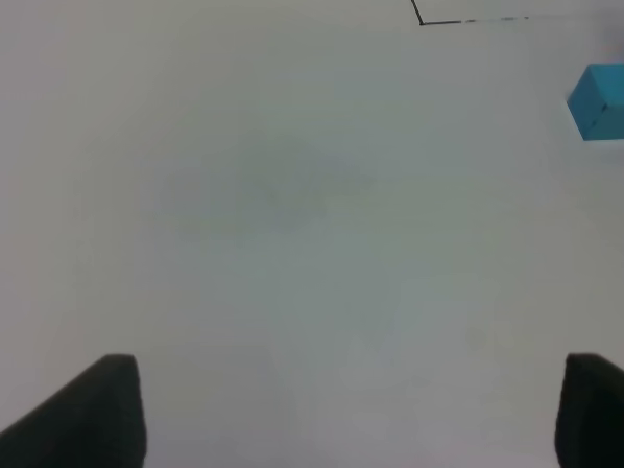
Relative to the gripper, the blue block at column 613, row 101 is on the right.
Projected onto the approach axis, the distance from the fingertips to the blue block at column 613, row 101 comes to 29.4 centimeters.
